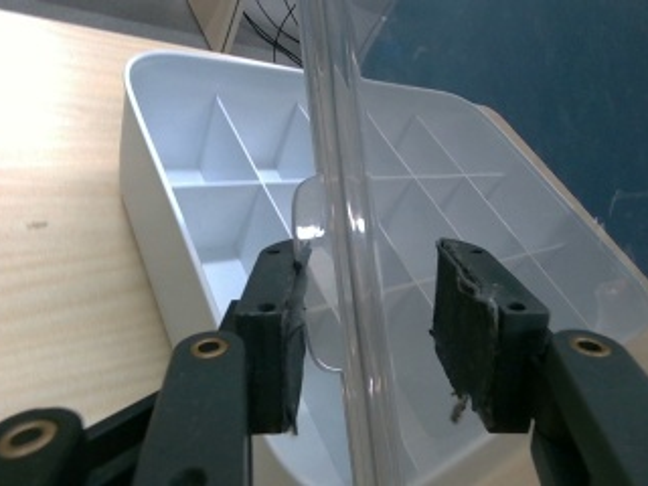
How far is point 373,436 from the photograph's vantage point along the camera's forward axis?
9.4 cm

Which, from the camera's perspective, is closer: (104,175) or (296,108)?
(104,175)

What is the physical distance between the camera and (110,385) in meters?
0.20

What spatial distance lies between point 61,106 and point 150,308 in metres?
0.16

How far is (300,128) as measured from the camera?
30.7 centimetres

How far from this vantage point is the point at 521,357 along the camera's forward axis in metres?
0.07

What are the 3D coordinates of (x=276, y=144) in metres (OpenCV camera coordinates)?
(-0.034, -0.071, 0.317)

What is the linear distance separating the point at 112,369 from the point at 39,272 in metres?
0.06

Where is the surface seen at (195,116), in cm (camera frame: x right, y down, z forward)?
(-7.9, -7.8, 27.3)

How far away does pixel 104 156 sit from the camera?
0.28 m

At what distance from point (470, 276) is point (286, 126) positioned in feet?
0.82

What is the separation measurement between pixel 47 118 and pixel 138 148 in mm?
113

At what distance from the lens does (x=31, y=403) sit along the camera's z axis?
181 millimetres

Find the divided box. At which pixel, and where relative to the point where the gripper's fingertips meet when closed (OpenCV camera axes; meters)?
(209, 191), offset (-0.070, -0.034, 0.110)

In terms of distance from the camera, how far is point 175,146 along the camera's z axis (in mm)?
280

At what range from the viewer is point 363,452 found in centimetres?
9.4

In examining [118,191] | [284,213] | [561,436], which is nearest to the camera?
[561,436]

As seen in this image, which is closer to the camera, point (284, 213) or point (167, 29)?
point (284, 213)
